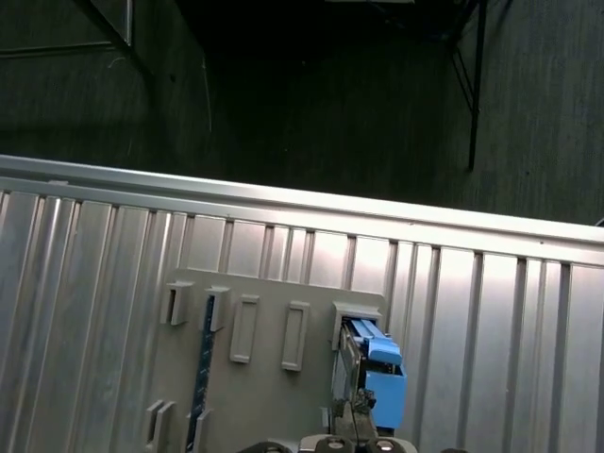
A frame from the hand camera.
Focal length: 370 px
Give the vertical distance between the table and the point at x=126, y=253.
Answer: Its height is 0.000 m.
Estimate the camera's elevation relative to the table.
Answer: It's 0.352 m up.
